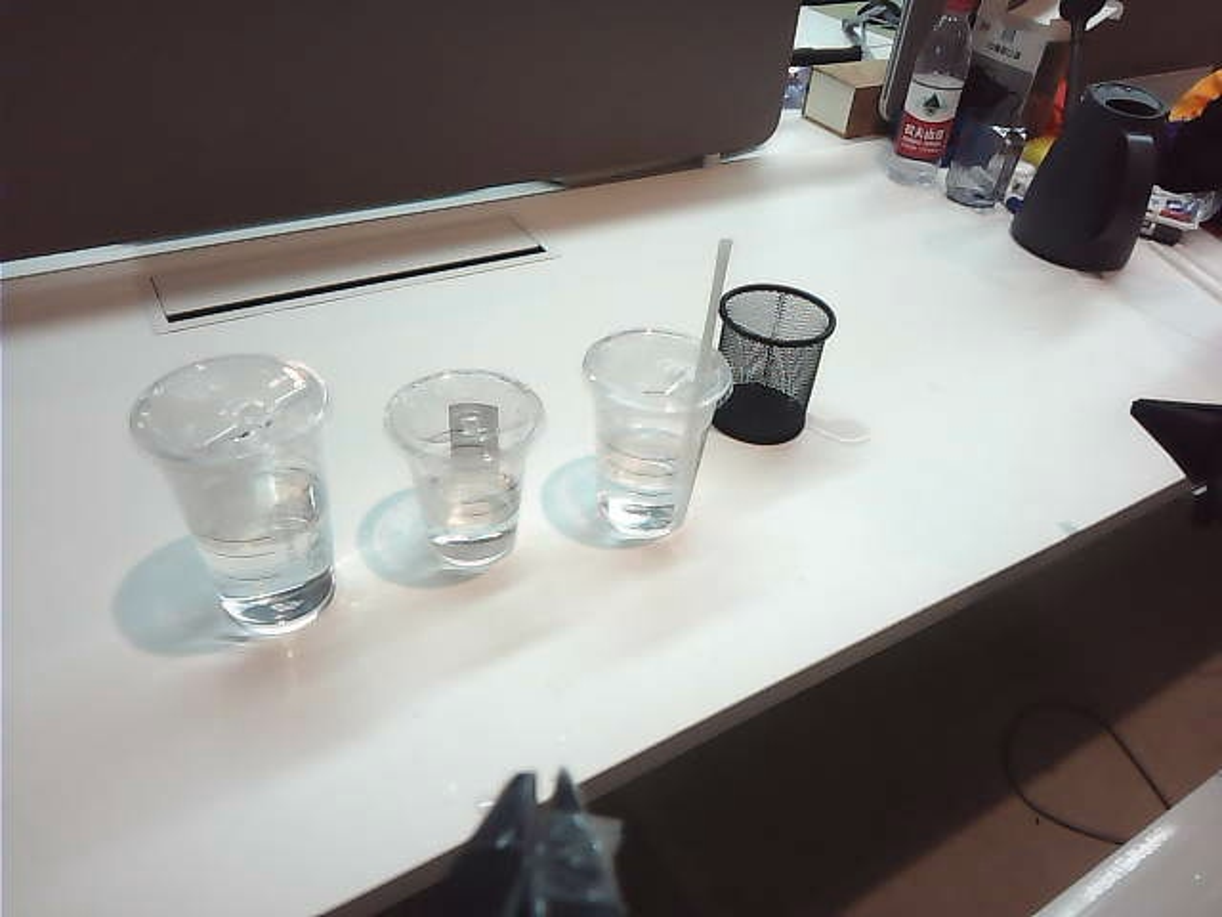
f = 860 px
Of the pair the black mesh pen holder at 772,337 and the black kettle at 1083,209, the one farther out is the black kettle.
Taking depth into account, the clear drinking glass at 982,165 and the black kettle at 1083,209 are 7.1 inches apart.
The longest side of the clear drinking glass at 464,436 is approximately 4.8 inches.
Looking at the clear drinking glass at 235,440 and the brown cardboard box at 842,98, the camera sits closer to the clear drinking glass.
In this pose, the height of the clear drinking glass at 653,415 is 4.9 inches.
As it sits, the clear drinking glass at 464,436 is 4.5 inches tall.
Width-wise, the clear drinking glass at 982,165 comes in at 2.9 inches.
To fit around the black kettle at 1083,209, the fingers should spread 4.5 inches.
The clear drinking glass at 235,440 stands 5.9 inches high.
